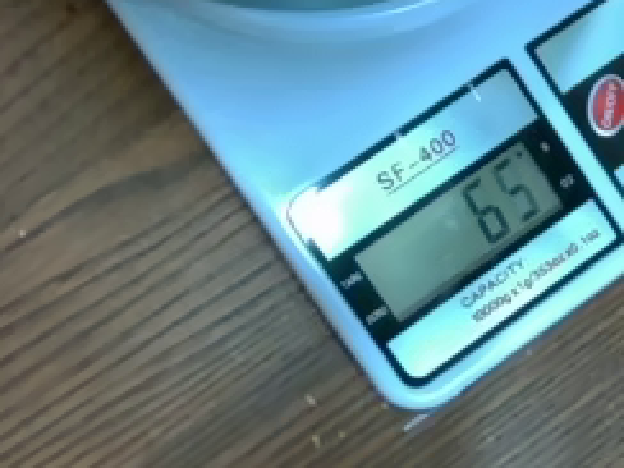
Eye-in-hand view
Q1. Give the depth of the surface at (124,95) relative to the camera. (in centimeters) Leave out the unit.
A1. 23.7

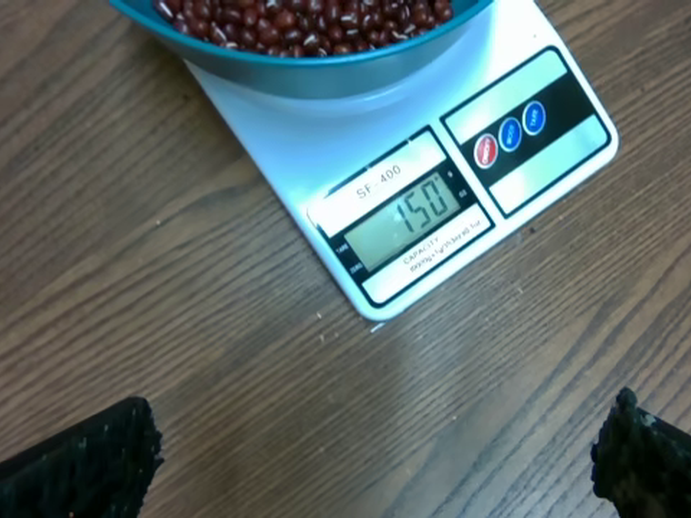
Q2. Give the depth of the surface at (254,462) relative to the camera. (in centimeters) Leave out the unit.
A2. 21.7

